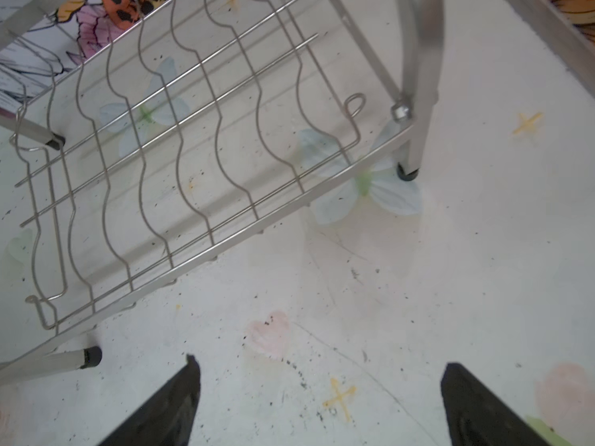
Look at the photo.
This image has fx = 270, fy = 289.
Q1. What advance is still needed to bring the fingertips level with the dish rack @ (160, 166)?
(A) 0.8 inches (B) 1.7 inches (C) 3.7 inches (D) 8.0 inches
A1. D

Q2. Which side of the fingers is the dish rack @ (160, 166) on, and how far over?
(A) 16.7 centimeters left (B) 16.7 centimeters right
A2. A

